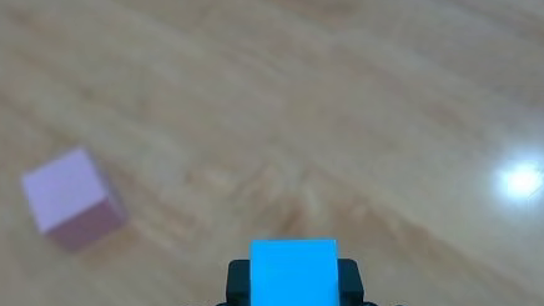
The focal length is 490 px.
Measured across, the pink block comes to 0.032 m.
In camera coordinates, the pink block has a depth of 0.203 m.
